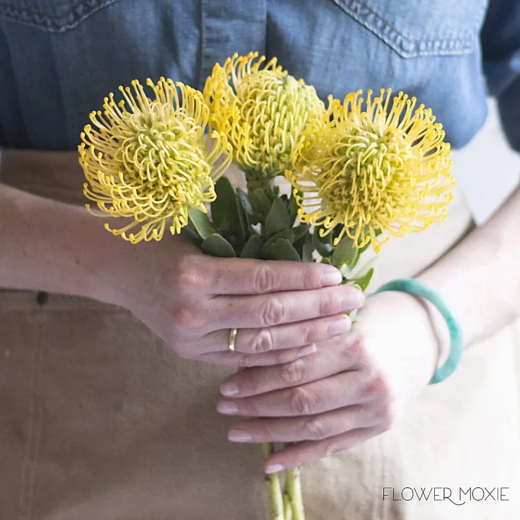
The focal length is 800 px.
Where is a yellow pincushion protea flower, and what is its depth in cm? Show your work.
Position in the image: (373, 169)
Edges: (295, 194), (448, 145)
Size in the image = √((448 - 295)² + (194 - 145)²) = 161 px
Actual size ≈ 8.1 cm
Depth = focal length · actual size / size in the image = 800 · 8.1 / 161 = 40.2 cm
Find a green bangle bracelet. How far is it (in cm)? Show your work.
Position in the image: (446, 315)
Edges: (410, 278), (457, 365)
Size in the image = √((457 - 410)² + (365 - 278)²) = 99 px
Actual size ≈ 6.6 cm
Depth = focal length · actual size / size in the image = 800 · 6.6 / 99 = 53.3 cm
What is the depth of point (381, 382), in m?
0.49
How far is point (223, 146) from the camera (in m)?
0.40
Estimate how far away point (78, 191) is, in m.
0.59
